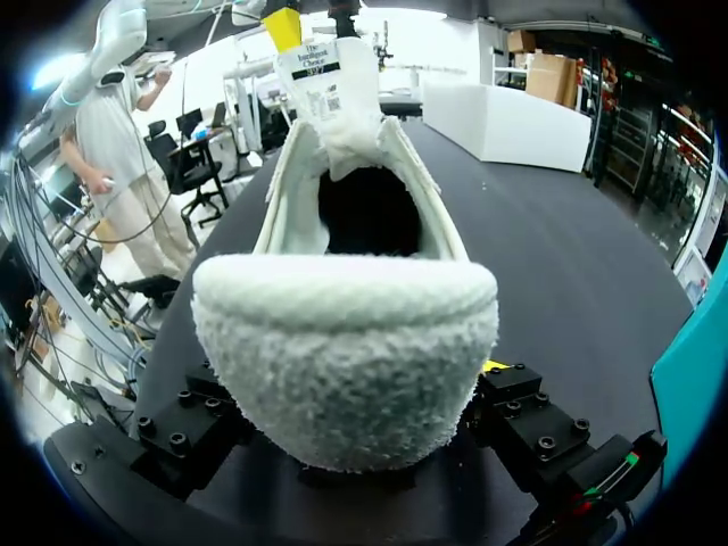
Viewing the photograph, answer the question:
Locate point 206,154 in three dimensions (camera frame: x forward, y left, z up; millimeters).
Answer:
(1429, 1235, 886)

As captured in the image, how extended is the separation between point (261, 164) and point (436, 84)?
1573mm

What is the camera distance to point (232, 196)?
1.70 m

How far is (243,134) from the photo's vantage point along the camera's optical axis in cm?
171.2

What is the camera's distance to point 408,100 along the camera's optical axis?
1.35 meters

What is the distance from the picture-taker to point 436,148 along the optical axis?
41.1 cm

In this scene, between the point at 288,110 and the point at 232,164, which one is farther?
the point at 288,110

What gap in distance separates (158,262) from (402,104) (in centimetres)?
164.7

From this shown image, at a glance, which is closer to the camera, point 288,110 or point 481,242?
point 481,242

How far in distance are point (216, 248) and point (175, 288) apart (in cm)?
80.5

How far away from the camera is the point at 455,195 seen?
0.871 ft

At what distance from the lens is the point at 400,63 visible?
2.78 meters

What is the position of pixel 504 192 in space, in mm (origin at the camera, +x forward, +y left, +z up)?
(271, -186, 100)

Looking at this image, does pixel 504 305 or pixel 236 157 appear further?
pixel 236 157

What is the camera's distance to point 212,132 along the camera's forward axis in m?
1.39

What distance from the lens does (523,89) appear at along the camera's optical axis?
2.62m

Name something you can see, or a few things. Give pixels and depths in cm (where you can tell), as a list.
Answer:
- white shoe [347, 364]: 3.7 cm
- raised tongue [331, 85]

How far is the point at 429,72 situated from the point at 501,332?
4.34 m
